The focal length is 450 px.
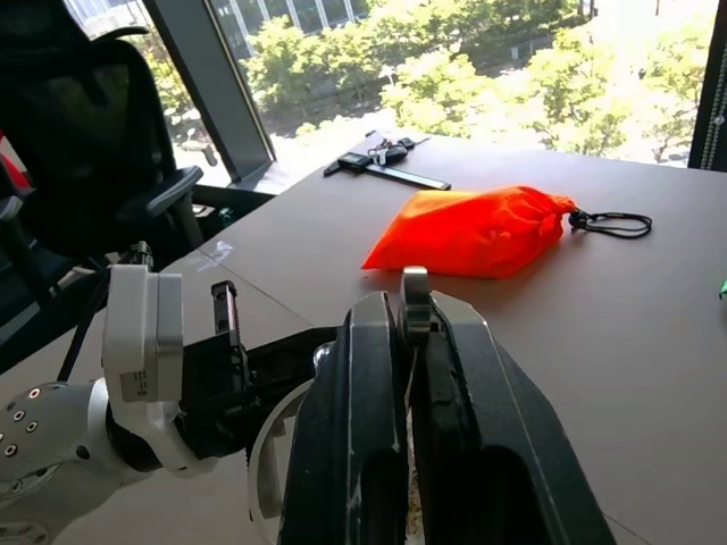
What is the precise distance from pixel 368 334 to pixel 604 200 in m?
0.487

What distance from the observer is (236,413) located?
0.658ft

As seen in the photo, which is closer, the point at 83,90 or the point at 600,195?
the point at 600,195

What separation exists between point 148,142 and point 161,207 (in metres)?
0.191

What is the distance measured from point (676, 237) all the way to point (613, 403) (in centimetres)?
20.0

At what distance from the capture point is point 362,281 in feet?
1.593

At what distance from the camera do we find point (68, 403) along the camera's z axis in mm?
211

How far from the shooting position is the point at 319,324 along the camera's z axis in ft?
1.489

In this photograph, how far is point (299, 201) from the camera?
70.2cm

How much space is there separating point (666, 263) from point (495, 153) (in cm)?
30.0

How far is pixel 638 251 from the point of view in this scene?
16.13 inches

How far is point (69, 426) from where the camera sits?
0.205 meters

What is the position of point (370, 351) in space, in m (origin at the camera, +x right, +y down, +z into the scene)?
(0.002, 0.013, 0.073)

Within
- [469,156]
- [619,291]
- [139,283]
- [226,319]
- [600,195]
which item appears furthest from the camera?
[469,156]

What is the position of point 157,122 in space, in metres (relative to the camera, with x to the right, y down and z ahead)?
(-0.468, -0.353, 1.023)

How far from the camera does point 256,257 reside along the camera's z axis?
0.604 m

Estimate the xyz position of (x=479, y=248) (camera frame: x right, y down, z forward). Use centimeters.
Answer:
(11.1, -2.4, 41.6)

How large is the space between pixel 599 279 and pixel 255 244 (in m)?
0.437

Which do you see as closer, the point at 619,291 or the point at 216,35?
the point at 619,291

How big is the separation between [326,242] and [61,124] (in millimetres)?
905

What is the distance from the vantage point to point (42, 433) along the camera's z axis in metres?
0.206

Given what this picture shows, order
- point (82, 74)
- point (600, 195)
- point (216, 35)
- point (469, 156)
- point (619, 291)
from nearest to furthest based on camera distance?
point (619, 291)
point (600, 195)
point (469, 156)
point (82, 74)
point (216, 35)

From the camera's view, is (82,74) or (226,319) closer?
(226,319)
